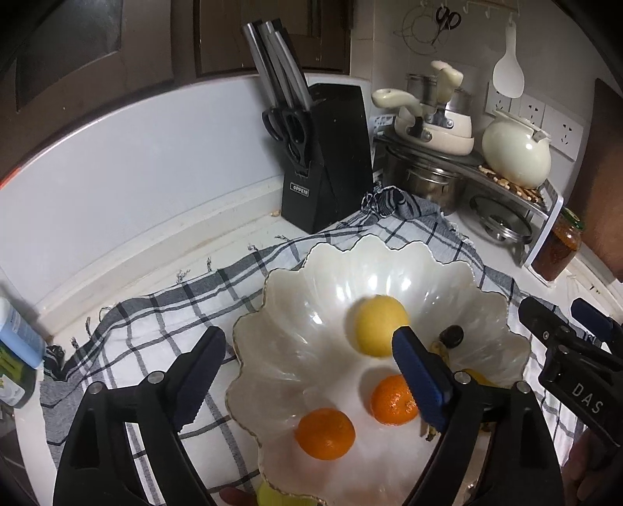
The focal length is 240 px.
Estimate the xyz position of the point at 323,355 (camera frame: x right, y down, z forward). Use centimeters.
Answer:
(1.5, 9.3, 23.2)

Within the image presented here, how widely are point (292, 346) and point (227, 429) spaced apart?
10.8 centimetres

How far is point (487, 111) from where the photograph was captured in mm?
353

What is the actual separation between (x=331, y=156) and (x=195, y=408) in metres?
0.322

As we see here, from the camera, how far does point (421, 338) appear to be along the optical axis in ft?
0.796

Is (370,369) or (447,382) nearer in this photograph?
(447,382)

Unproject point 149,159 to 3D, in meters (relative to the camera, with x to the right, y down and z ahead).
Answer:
(-0.215, -0.142, 0.249)

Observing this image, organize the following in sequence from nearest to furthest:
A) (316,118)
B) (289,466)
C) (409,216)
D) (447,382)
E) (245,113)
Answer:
(447,382)
(289,466)
(316,118)
(245,113)
(409,216)

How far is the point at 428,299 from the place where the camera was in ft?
0.860

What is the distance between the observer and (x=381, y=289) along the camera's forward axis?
272 millimetres

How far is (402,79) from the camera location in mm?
419

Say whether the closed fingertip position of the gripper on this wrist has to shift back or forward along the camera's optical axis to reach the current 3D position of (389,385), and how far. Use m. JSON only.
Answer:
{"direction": "forward", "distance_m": 0.038}

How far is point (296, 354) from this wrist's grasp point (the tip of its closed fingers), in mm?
109

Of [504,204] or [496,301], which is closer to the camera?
[496,301]

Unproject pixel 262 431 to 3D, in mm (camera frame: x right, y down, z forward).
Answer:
(-33, 120, 140)

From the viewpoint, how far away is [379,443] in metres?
0.164

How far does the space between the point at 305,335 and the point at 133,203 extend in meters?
0.293

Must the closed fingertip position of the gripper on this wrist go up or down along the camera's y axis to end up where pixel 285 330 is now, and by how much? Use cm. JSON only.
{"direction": "down", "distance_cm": 2.9}

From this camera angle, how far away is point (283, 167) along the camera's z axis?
41.2 cm

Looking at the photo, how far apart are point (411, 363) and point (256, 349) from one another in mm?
139

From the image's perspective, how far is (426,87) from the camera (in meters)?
0.309

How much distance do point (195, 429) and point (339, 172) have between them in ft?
1.234

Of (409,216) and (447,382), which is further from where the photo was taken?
(409,216)

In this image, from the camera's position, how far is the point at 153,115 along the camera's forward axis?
8.48 inches

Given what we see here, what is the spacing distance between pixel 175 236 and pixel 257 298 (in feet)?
0.568

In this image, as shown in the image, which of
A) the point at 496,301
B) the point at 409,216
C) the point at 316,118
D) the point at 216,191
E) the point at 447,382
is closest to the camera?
the point at 447,382

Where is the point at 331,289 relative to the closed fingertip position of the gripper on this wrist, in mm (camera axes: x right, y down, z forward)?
(25, -8, 129)
